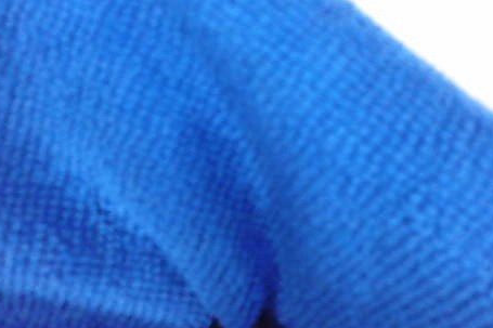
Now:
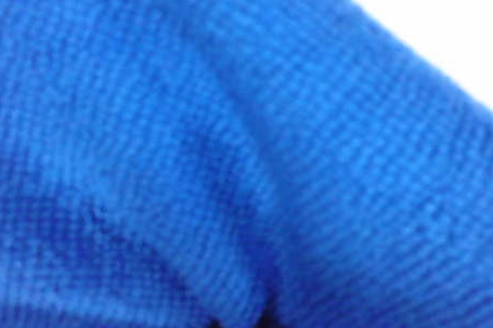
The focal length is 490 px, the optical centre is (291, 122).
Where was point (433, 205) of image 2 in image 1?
moved
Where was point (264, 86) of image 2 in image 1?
moved
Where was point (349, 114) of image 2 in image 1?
moved
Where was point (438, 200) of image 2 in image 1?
moved
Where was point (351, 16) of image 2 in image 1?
moved
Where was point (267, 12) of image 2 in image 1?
moved
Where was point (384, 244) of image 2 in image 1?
moved
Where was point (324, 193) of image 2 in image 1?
moved
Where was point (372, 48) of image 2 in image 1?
moved
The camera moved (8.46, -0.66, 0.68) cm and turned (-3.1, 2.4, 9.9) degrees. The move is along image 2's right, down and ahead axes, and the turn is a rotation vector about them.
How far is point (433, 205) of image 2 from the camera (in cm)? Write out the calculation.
In image 1: it moved, so can't triangulate
Estimated depth ≈ 8.1 cm
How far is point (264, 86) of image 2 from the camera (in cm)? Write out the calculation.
In image 1: it moved, so can't triangulate
Estimated depth ≈ 8.3 cm
